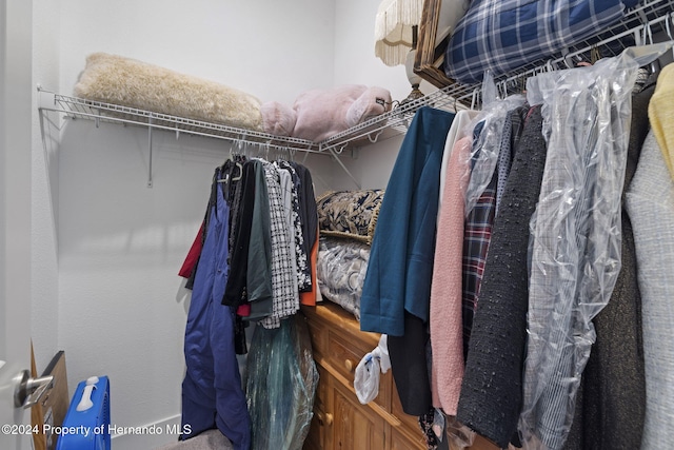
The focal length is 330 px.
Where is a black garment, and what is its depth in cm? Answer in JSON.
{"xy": [240, 238], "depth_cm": 129.2}
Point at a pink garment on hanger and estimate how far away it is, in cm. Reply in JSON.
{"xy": [449, 285], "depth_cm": 72.5}
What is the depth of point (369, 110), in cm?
137.2
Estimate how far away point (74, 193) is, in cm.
138.8
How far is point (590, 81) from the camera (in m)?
0.625
